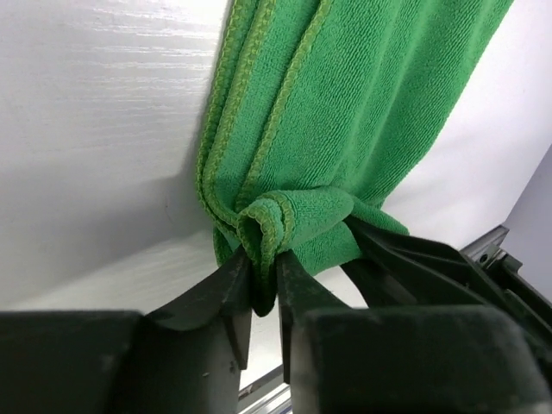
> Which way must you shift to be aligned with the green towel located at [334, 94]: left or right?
Pretty sure it's right.
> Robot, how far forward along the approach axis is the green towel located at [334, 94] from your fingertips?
Close to 4.9 cm.
